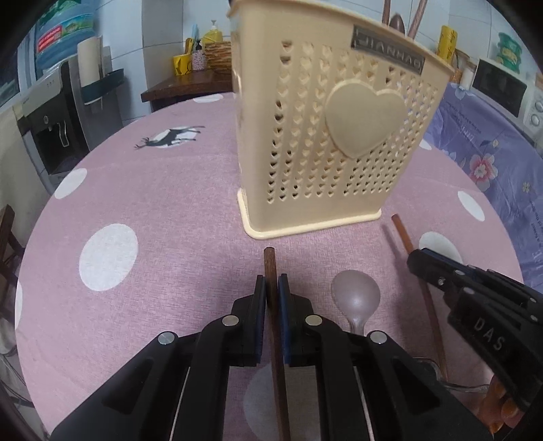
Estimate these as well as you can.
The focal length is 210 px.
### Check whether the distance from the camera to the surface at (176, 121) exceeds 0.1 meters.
yep

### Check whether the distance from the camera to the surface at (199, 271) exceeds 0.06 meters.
yep

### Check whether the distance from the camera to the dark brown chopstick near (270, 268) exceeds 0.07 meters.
yep

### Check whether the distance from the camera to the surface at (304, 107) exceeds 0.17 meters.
nope

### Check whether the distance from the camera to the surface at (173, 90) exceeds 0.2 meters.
yep

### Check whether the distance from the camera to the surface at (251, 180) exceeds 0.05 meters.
yep

